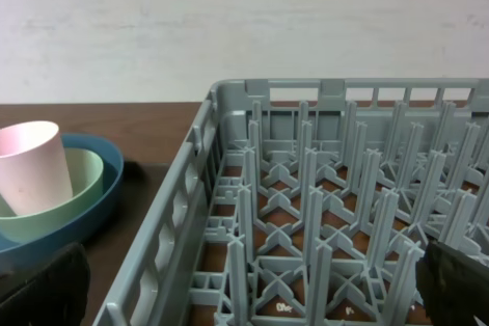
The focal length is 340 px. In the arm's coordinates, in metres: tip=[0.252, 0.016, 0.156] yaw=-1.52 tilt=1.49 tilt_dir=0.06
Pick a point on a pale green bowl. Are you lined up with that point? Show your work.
Pale green bowl: pixel (21, 228)
Going straight down, the gripper lands: below the image
Offset right in the image ≈ -0.207 m
Offset up in the image ≈ 0.153 m
Image right, in the arm's axes = (cos(yaw), sin(yaw)) = (cos(-1.52), sin(-1.52)) = (0.051, -0.999)
Image up, in the arm's axes = (-sin(yaw), cos(yaw)) = (0.999, 0.051)
Move = offset right × image right + offset up × image up = -0.207 × (0.051, -0.999) + 0.153 × (0.999, 0.051) = (0.142, 0.215) m
Goal = tip + move = (0.252, 0.016) + (0.142, 0.215) = (0.394, 0.231) m
Length of the move = √(0.142² + 0.215²) = 0.258 m
Lined up (within 0.02 m)? 0.258 ≥ 0.02, so no
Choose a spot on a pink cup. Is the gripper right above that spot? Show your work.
Pink cup: pixel (21, 177)
Going straight down, the gripper lands: below the image
Offset right in the image ≈ -0.213 m
Offset up in the image ≈ 0.185 m
Image right, in the arm's axes = (cos(yaw), sin(yaw)) = (cos(-1.52), sin(-1.52)) = (0.051, -0.999)
Image up, in the arm's axes = (-sin(yaw), cos(yaw)) = (0.999, 0.051)
Move = offset right × image right + offset up × image up = -0.213 × (0.051, -0.999) + 0.185 × (0.999, 0.051) = (0.174, 0.222) m
Goal = tip + move = (0.252, 0.016) + (0.174, 0.222) = (0.426, 0.238) m
Length of the move = √(0.174² + 0.222²) = 0.282 m
Lined up (within 0.02 m)? 0.282 ≥ 0.02, so no
